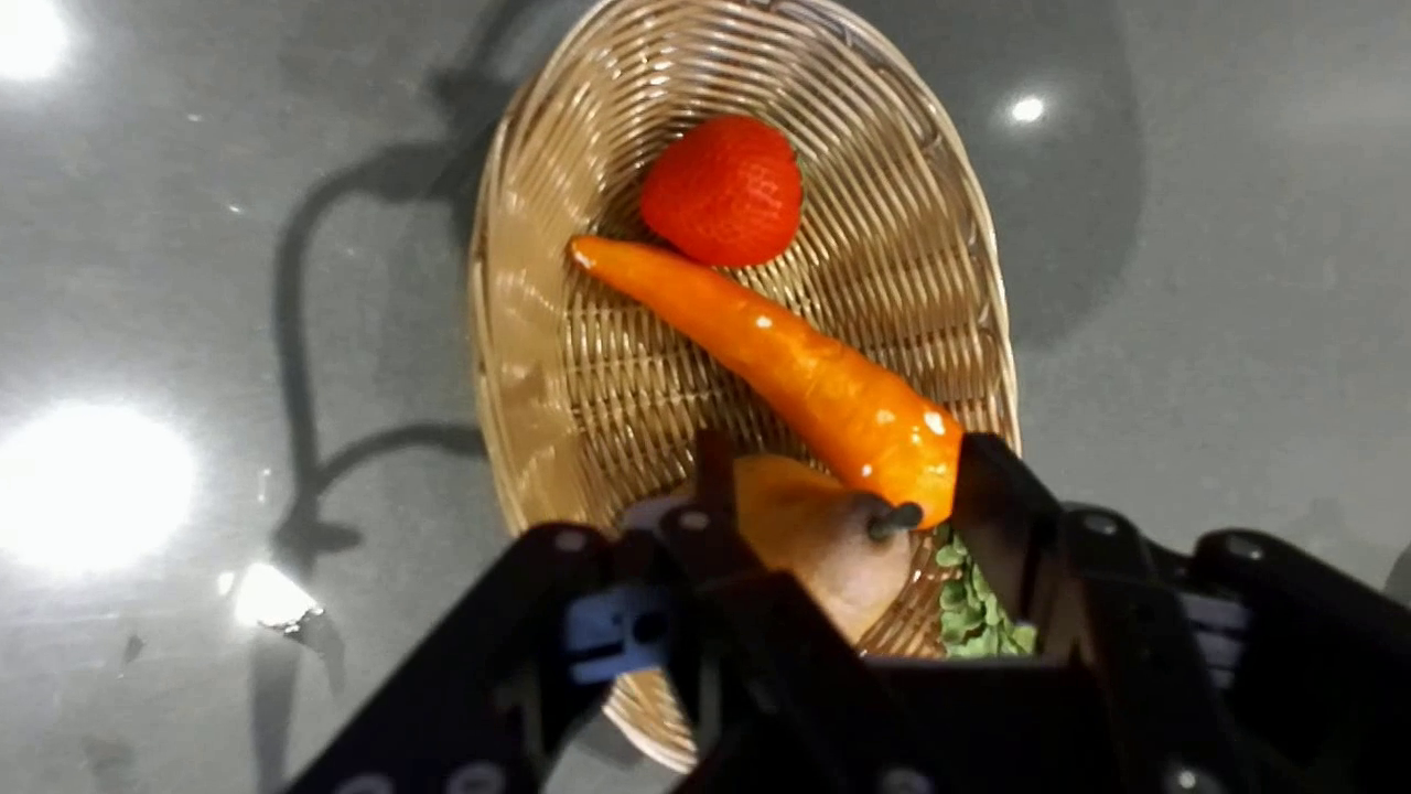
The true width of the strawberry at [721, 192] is 4.6 cm.
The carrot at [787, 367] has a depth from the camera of 24.0 cm.
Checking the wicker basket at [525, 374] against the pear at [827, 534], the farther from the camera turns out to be the wicker basket.
